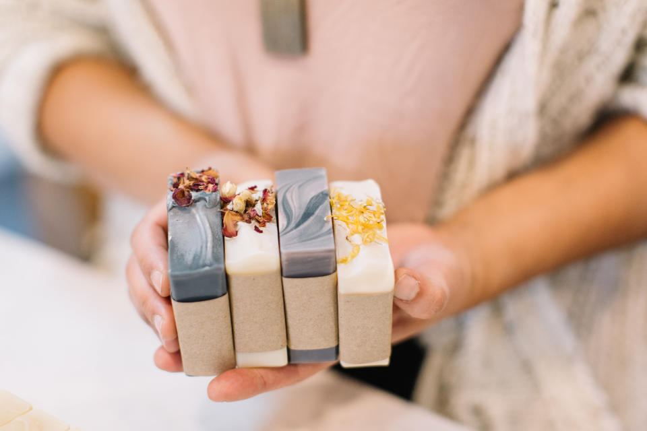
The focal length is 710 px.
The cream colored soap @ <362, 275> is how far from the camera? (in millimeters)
315 mm
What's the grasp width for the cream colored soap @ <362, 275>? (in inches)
1.0 in
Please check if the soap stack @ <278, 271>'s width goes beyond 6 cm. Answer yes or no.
yes
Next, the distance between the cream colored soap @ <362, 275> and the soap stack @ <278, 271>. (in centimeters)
3.8 cm
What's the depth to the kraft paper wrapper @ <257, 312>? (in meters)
0.330 m
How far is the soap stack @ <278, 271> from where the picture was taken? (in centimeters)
31.8 cm
